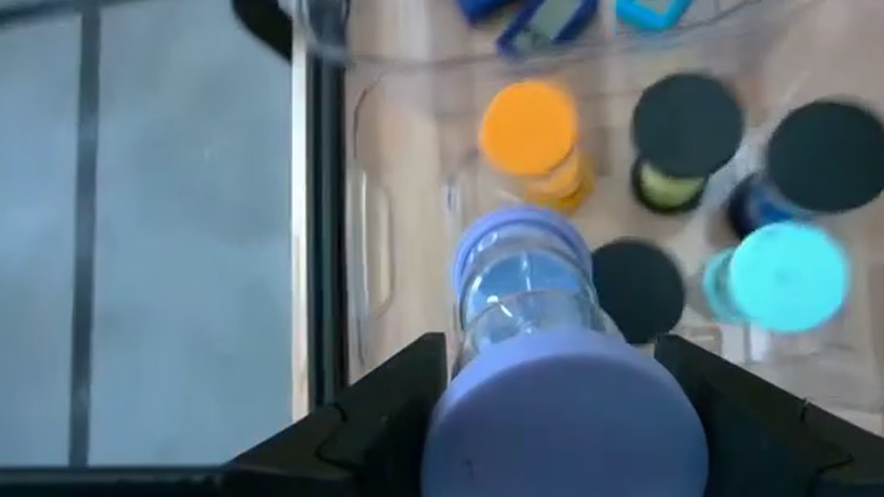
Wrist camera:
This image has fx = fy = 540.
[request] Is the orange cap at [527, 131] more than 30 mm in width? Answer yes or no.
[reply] yes
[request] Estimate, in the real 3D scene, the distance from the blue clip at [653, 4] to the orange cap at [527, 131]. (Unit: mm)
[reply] 148
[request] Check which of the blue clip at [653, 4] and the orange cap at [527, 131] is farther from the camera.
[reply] blue clip
